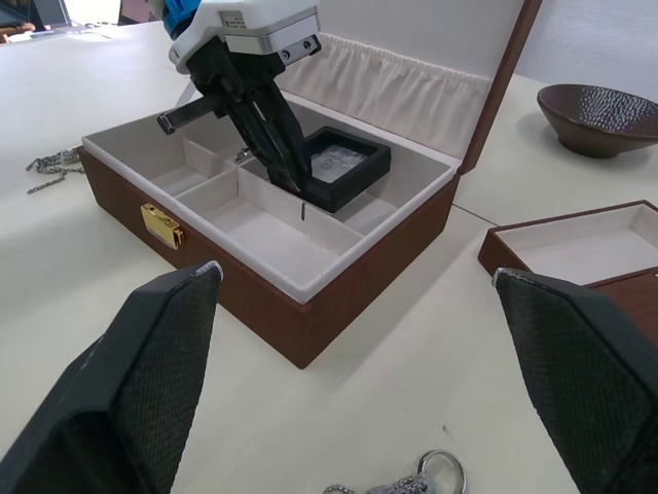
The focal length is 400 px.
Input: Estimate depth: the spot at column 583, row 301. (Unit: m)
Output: 0.074 m
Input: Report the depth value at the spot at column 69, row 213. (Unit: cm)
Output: 31.2 cm
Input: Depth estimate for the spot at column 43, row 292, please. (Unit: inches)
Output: 9.9 in
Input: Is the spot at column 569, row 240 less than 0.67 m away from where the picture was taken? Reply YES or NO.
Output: YES
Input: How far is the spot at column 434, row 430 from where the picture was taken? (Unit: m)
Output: 0.201 m
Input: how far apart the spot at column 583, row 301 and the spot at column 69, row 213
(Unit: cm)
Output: 34.7 cm
